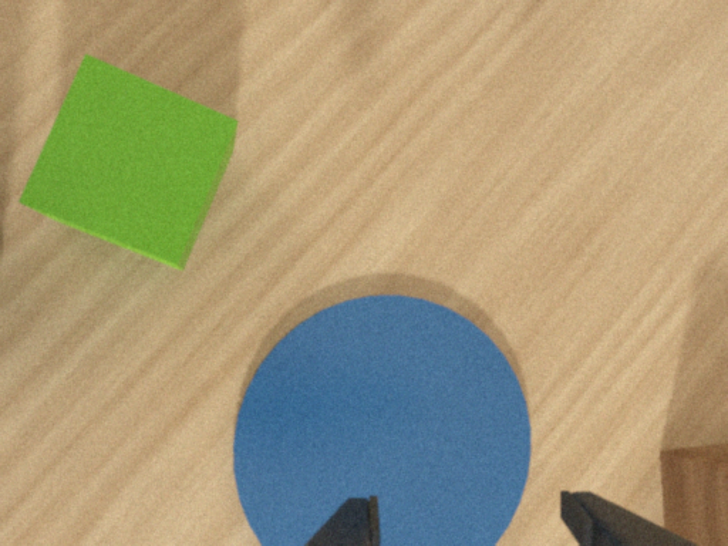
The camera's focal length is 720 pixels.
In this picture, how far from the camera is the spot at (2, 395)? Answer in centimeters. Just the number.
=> 21.2
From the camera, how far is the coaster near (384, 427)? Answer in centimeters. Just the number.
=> 23.2
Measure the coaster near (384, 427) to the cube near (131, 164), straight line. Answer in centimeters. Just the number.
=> 11.2
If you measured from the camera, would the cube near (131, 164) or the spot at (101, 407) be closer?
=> cube near (131, 164)
